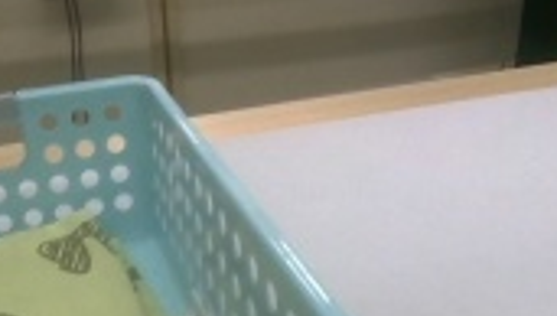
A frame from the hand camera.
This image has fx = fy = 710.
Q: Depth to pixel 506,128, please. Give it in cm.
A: Approximately 49.3 centimetres.
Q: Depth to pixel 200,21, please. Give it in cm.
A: Approximately 157.1 centimetres.
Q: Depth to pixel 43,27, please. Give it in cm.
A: Approximately 139.8 centimetres.
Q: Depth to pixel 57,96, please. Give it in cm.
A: Approximately 32.2 centimetres.
